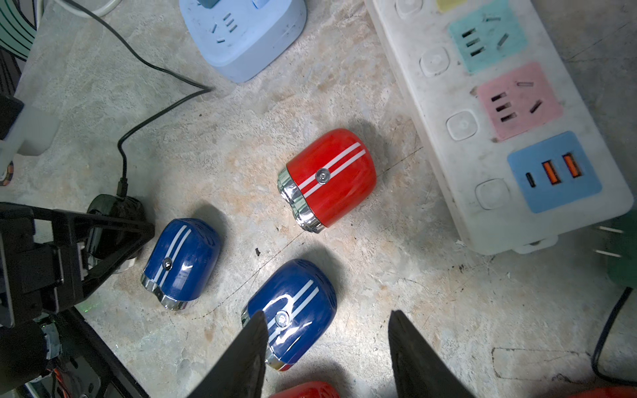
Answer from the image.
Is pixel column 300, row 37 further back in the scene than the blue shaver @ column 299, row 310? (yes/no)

Yes.

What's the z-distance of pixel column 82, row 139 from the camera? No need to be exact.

11 inches.

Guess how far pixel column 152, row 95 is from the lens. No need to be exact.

10 inches.

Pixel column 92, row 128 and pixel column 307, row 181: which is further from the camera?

Pixel column 92, row 128.

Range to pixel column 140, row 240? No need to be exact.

9 inches.

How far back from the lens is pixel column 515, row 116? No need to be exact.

5 inches.

